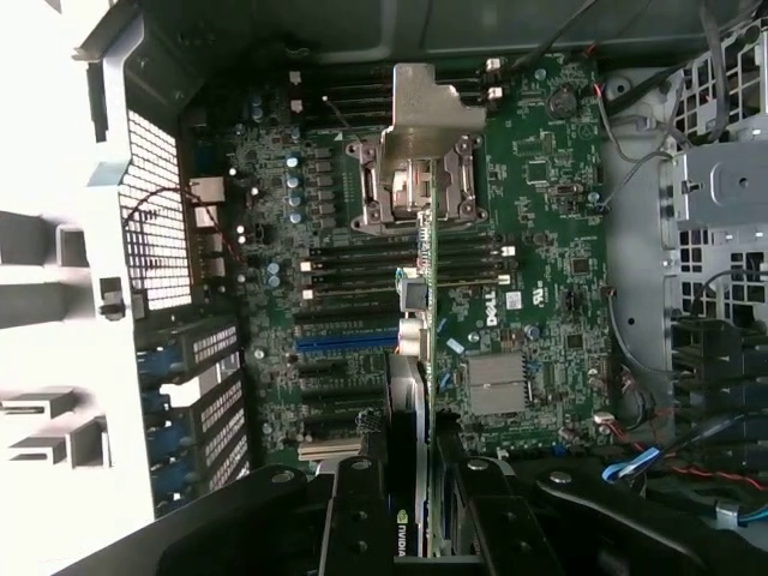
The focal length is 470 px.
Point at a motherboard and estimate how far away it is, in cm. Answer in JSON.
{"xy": [519, 324], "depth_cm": 36.5}
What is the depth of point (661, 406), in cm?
37.2
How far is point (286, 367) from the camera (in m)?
0.364
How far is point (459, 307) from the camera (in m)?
0.363
